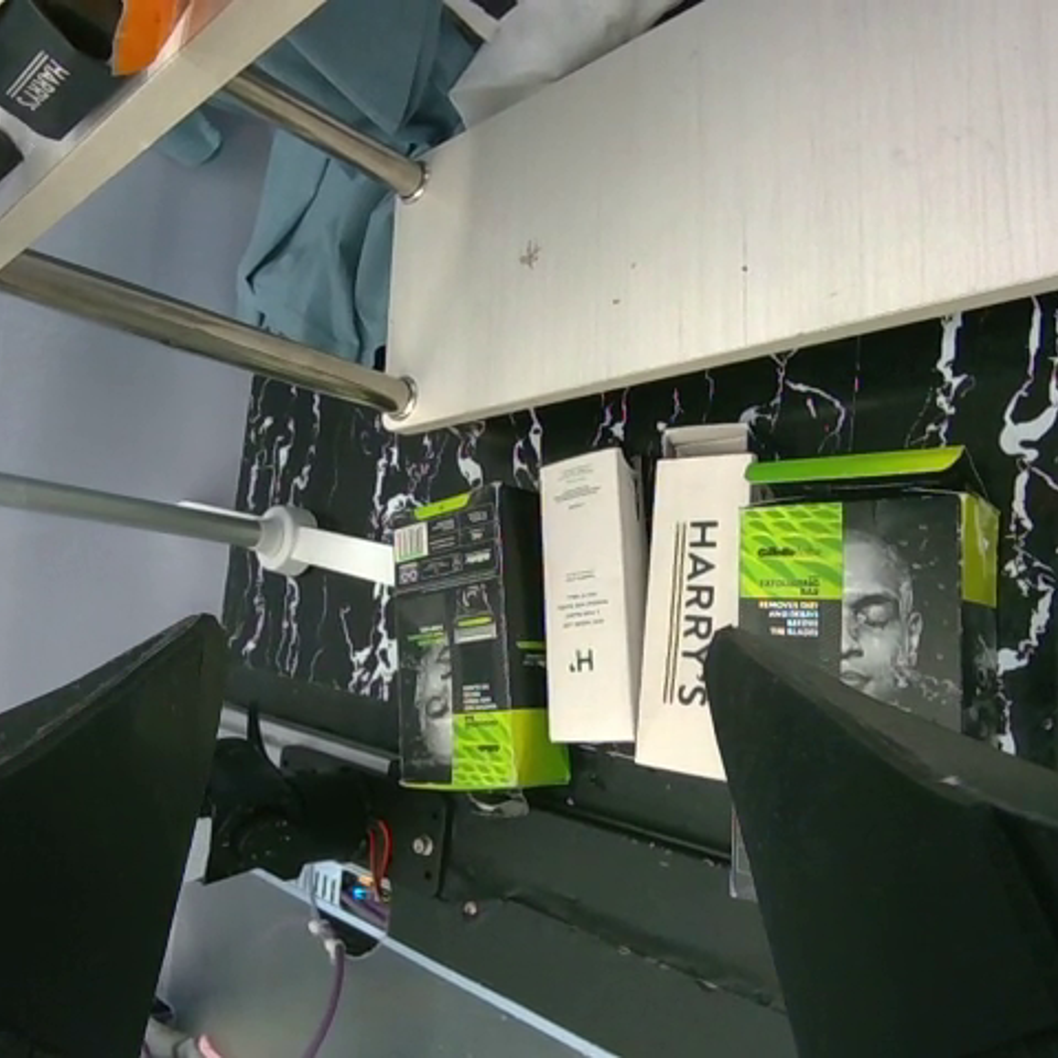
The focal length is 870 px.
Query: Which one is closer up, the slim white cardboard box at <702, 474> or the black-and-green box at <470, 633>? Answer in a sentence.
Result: It's the slim white cardboard box.
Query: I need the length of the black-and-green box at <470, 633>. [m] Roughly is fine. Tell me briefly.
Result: close to 0.18 meters
